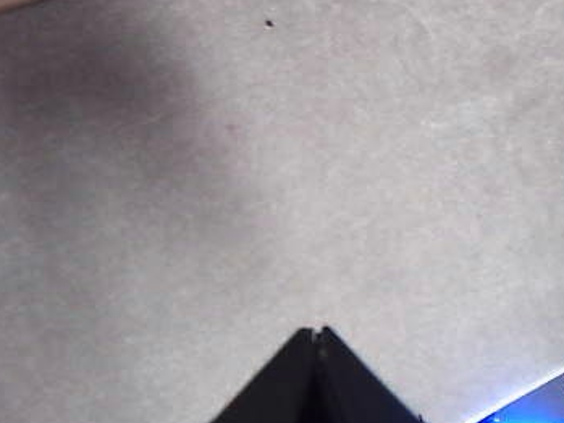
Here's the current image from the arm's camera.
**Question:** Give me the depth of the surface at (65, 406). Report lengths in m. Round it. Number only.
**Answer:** 0.27

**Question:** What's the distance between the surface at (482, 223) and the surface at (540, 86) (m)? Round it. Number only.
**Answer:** 0.07

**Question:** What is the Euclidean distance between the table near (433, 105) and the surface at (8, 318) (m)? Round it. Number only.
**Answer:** 0.19

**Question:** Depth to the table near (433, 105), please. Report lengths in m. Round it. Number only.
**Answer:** 0.32

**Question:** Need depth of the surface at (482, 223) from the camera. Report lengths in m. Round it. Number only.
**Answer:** 0.31

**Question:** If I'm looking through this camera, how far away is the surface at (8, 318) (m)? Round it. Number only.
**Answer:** 0.27

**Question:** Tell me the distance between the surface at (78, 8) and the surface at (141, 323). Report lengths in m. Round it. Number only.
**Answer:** 0.13

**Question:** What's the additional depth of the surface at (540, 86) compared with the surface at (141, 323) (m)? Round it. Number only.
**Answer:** 0.05

